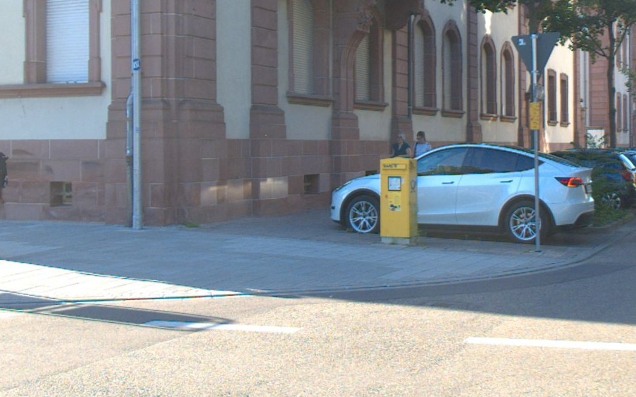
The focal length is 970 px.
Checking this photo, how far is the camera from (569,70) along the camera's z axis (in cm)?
4884

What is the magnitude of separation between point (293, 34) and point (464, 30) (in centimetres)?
1248

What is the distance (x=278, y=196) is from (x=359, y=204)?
133 inches

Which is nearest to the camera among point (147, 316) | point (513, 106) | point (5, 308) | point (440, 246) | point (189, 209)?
point (147, 316)

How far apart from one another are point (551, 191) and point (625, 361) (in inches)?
366

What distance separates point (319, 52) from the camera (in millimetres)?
22741

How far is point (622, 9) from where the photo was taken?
30.8 m

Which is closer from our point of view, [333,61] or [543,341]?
[543,341]

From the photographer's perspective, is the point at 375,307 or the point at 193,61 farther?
the point at 193,61

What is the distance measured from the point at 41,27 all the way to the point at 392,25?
1041 centimetres

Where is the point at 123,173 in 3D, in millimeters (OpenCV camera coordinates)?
(-3412, -437, 17495)

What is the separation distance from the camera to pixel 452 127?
3133 cm

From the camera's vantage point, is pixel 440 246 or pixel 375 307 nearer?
pixel 375 307

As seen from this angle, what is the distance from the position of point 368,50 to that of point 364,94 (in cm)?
115

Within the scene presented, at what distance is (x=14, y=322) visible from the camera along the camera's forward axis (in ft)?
29.9

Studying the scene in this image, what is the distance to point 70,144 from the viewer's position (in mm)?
18386

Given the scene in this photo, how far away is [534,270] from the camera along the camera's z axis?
12426 mm

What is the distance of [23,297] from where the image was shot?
1078cm

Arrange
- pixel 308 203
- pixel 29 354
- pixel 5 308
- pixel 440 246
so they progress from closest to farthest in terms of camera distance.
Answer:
pixel 29 354
pixel 5 308
pixel 440 246
pixel 308 203

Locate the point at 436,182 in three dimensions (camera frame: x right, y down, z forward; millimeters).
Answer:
(2023, -255, 16631)

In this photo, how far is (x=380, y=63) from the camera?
25843 millimetres

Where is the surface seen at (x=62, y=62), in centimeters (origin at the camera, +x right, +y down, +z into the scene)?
(-477, -244, 1869)

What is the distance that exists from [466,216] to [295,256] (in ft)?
13.8
